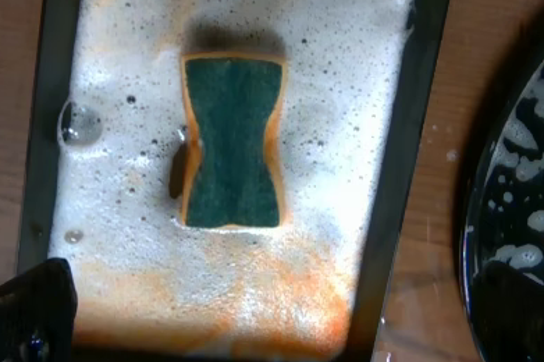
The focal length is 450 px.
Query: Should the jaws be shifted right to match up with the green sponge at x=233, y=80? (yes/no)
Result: No
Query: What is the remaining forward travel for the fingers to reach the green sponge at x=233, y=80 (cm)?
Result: 13.9 centimeters
